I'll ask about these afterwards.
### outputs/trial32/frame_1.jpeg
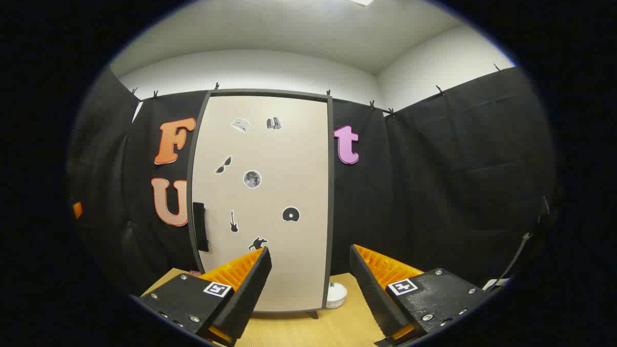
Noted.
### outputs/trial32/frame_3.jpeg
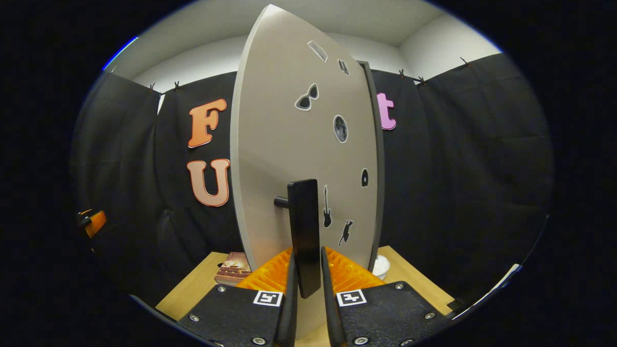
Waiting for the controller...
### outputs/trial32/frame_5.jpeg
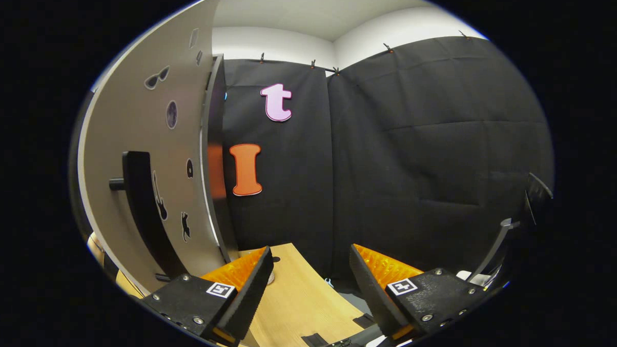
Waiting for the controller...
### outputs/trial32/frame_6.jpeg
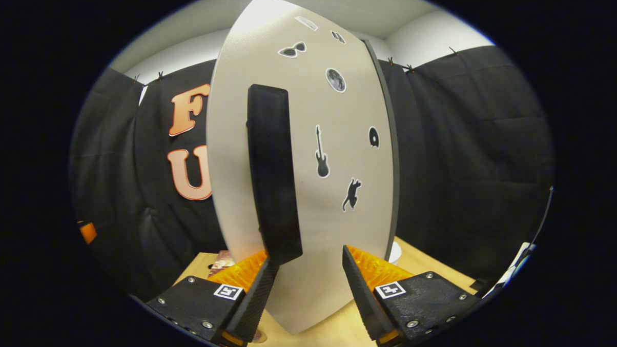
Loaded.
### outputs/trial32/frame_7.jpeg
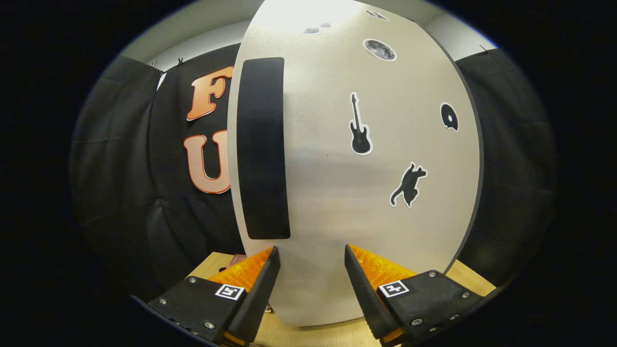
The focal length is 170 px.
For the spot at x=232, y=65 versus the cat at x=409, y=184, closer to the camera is the cat at x=409, y=184.
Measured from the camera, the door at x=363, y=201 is 5.9 inches away.
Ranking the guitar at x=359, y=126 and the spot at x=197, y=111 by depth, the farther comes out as the spot at x=197, y=111.
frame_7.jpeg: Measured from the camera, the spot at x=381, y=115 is 5.6 inches away.
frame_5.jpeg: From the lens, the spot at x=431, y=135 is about 20.3 inches away.
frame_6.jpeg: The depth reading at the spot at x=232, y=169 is 4.5 inches.
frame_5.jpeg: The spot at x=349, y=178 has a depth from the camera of 39.9 inches.
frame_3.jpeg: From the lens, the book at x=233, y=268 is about 20.5 inches away.
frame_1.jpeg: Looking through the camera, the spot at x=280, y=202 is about 15.4 inches away.
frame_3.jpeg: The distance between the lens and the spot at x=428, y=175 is 36.2 inches.
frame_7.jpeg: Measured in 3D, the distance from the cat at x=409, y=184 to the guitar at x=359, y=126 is 3.5 inches.
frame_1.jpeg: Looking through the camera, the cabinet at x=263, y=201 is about 15.0 inches away.
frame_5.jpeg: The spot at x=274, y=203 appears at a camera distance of 38.0 inches.
